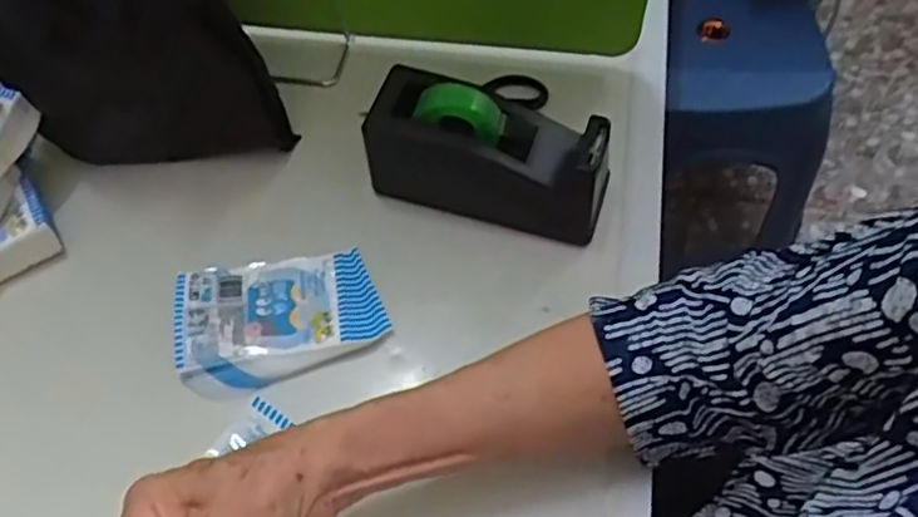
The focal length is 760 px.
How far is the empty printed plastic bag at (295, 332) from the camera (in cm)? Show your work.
Opposite edges: (174, 347), (390, 318)
True span ≈ 13.6 cm
Apparent span = √((390 - 174)² + (347 - 318)²) = 218 px
Distance from the camera = focal length × true span / apparent span = 760 × 13.6 / 218 = 47.4 cm
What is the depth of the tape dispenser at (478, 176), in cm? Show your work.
Opposite edges: (363, 122), (606, 186)
True span ≈ 16.1 cm
Apparent span = √((606 - 363)² + (186 - 122)²) = 251 px
Distance from the camera = focal length × true span / apparent span = 760 × 16.1 / 251 = 48.7 cm
